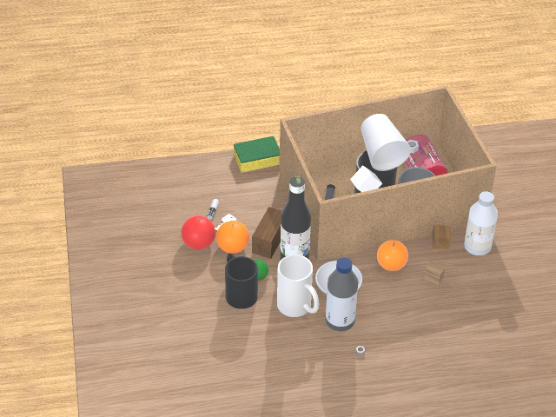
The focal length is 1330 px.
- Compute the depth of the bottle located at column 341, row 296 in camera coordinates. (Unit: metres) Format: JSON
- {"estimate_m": 2.55}
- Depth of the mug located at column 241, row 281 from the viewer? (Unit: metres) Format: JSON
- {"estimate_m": 2.60}
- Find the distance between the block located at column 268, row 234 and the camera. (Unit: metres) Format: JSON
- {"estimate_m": 2.73}
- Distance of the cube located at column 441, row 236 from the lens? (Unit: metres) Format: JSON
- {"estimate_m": 2.76}
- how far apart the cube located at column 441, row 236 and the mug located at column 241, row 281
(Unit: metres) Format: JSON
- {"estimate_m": 0.45}
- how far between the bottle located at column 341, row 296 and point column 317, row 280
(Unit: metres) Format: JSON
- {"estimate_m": 0.15}
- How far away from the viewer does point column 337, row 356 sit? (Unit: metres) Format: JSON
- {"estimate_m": 2.58}
